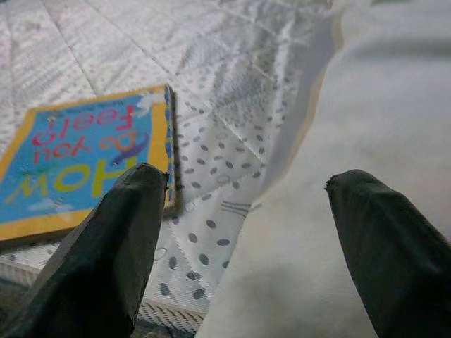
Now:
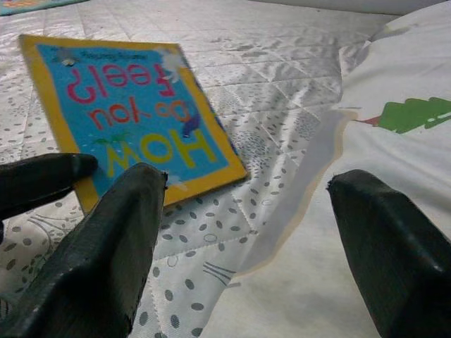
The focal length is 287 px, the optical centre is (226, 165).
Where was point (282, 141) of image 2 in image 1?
[277, 76]
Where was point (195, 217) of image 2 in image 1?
[204, 163]
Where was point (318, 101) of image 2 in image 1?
[307, 30]
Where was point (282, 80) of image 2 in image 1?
[265, 18]
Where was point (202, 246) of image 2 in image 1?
[217, 188]
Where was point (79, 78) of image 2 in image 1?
moved
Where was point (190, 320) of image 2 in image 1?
[219, 255]
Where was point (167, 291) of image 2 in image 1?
[190, 235]
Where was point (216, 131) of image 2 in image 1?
moved
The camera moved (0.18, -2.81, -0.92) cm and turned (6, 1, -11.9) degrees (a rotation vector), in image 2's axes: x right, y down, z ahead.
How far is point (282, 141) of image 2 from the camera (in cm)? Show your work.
Match in image 1: (277, 76)
Lens distortion: small
Without the rotation = (277, 76) rotated by (-6, -1, 11.9) degrees = (284, 119)
Shift in y = 119 - 141 = -22 px
Pixels from centre = 119 - 165 = -46 px
Depth = (focal length * move down - pixels from centre * move ahead) / shift = (287 * (-2.81) - (-46) * (-0.92)) / (-22) = (-806.47 - 42.32) / (-22) = -848.79 / (-22) = 38.6 cm
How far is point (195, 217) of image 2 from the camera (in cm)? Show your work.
Match in image 1: (204, 163)
Lens distortion: small
Without the rotation = (204, 163) rotated by (-6, -1, 11.9) degrees = (197, 188)
Shift in y = 188 - 217 = -29 px
Pixels from centre = 188 - 165 = 23 px
Depth = (focal length * move down - pixels from centre * move ahead) / shift = (287 * (-2.81) - 23 * (-0.92)) / (-29) = (-806.47 - (-21.16)) / (-29) = -785.31 / (-29) = 27.1 cm
